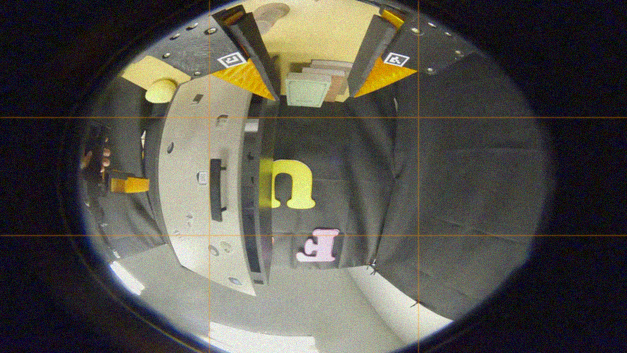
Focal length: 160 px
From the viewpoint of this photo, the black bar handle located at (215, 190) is 26.9 centimetres away.
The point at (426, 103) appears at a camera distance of 57.3 centimetres.
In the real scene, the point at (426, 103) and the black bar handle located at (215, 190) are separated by 95.5 centimetres, point to point.
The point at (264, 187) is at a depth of 51.4 centimetres.
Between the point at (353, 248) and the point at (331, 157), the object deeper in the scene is the point at (353, 248).
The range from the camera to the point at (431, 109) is 55.7 centimetres.
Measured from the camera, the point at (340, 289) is 180.0 centimetres away.
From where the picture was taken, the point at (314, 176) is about 90.4 centimetres away.
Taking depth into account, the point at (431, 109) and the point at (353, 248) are 115.6 centimetres apart.
